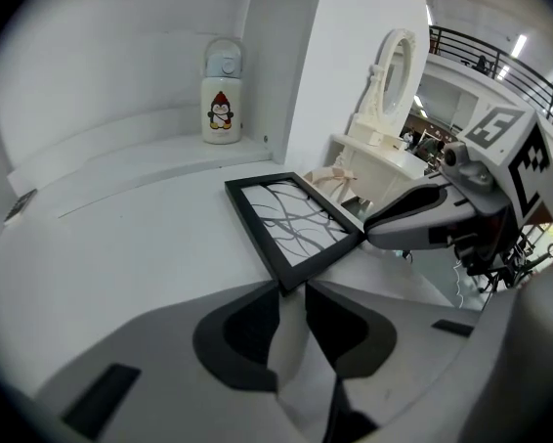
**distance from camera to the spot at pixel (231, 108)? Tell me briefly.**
Approximately 22.9 centimetres.

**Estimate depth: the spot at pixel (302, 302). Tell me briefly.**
10.6 centimetres from the camera.

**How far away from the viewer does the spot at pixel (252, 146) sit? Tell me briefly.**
Maybe 28.9 centimetres.

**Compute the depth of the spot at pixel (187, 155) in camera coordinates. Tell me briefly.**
22.8 centimetres or so.

